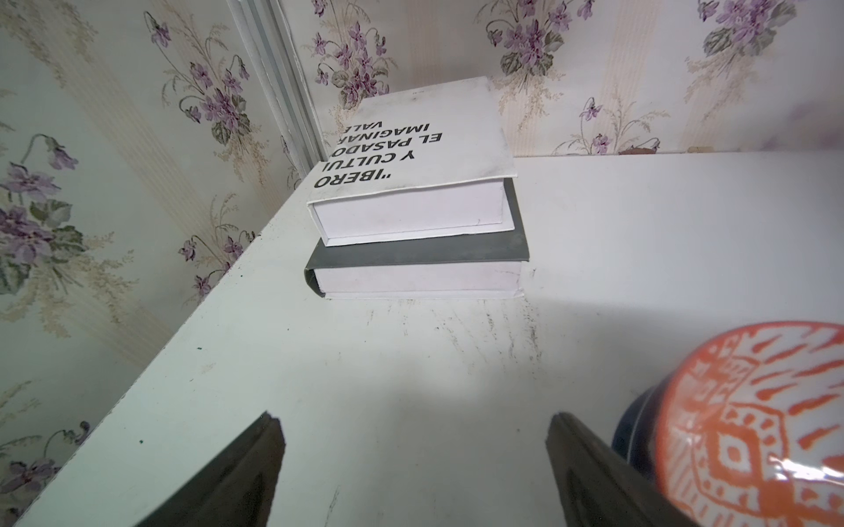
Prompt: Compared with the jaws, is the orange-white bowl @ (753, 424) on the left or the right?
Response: right

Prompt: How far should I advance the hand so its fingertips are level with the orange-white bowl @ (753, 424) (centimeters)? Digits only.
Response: 1

